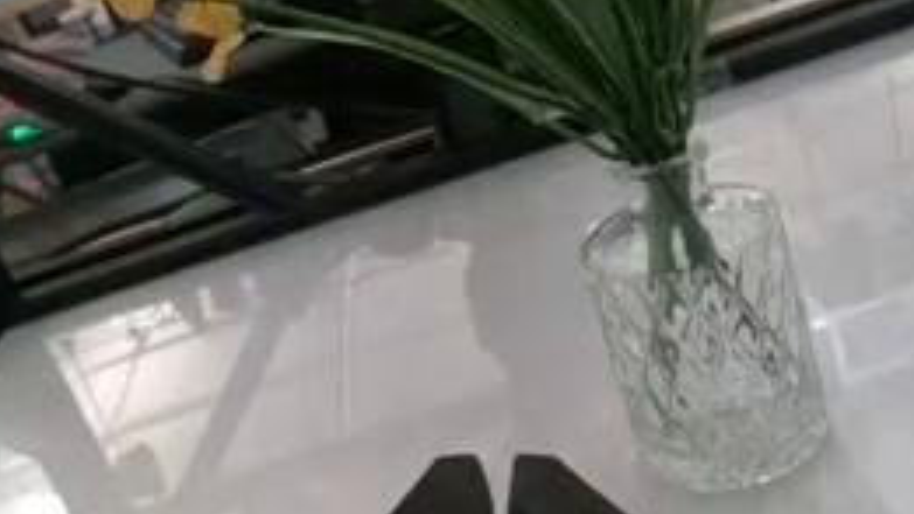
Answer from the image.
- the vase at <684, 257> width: 62 mm
